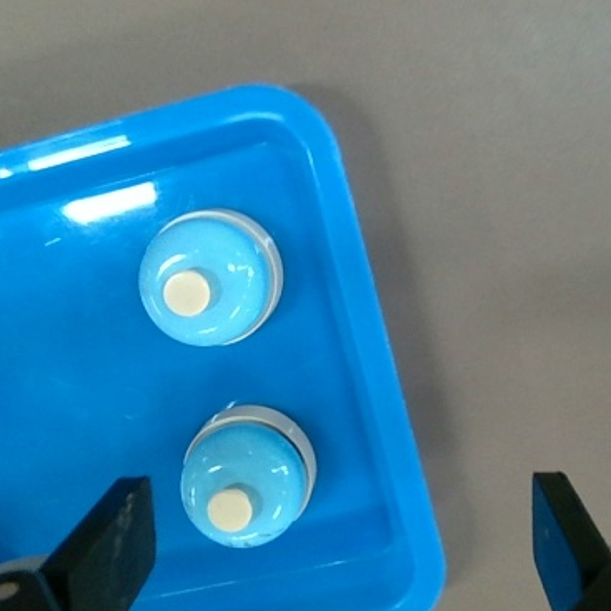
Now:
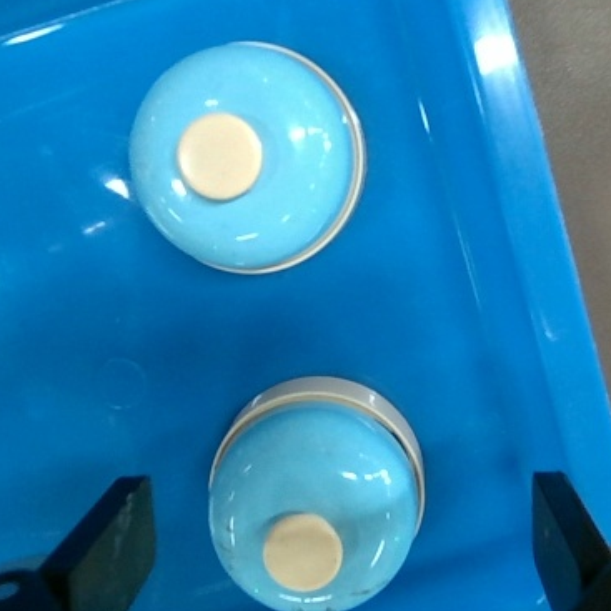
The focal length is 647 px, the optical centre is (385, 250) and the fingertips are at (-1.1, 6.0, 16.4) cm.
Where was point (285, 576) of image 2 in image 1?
[220, 523]
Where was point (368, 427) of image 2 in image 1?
[274, 438]
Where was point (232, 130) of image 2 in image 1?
[193, 278]
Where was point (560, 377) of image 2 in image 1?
[382, 417]
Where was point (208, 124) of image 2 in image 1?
[179, 276]
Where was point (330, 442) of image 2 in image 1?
[250, 447]
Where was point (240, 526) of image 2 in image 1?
[197, 494]
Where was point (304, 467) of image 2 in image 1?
[234, 462]
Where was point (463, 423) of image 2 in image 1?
[340, 435]
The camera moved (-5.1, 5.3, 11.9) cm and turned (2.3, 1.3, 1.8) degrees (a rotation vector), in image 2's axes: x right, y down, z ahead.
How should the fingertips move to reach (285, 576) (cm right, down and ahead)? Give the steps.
In image 1: (220, 523)
Lens distortion: small
Without the rotation = (220, 523) rotated by (-2.3, -1.3, -1.8) degrees = (210, 561)
Disparity in x = 210 − 285 = -75 px
Pixels from centre = 210 − 385 = -175 px
Depth = (focal length × move right − pixels from centre × move ahead) ÷ disparity = (647 × (-5.1) − (-175) × 11.9) ÷ (-75) = (-3299.7 − (-2082.5)) ÷ (-75) = -1217.2 ÷ (-75) = 16.2 cm
Right of the camera = (x − centre x) × depth ÷ focal length = (285 − 385) × 16.2 ÷ 647 = -2.5 cm
Down from the camera = (y − centre y) × depth ÷ focal length = (576 − 250) × 16.2 ÷ 647 = 8.2 cm
Offset = (right, down, depth) − fingertips = (-2.5, 8.2, 16.2) − (-1.1, 6.0, 16.4) = (-1.4, 2.2, -0.2) cm
Would closing now pinch that exact spot? no
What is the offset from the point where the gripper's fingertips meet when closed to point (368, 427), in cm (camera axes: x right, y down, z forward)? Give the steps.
In image 1: (274, 438)
Lens distortion: small
Without the rotation = (274, 438) rotated by (-2.3, -1.3, -1.8) degrees = (264, 471)
Disparity in x = 264 − 368 = -104 px
Pixels from centre = 264 − 385 = -121 px
Depth = (focal length × move right − pixels from centre × move ahead) ÷ disparity = (647 × (-5.1) − (-121) × 11.9) ÷ (-104) = (-3299.7 − (-1439.9)) ÷ (-104) = -1859.8 ÷ (-104) = 17.9 cm
Right of the camera = (x − centre x) × depth ÷ focal length = (368 − 385) × 17.9 ÷ 647 = -0.5 cm
Down from the camera = (y − centre y) × depth ÷ focal length = (427 − 250) × 17.9 ÷ 647 = 4.9 cm
Offset = (right, down, depth) − fingertips = (-0.5, 4.9, 17.9) − (-1.1, 6.0, 16.4) = (0.6, -1.1, 1.5) cm
Would closing now pinch that exact spot? no
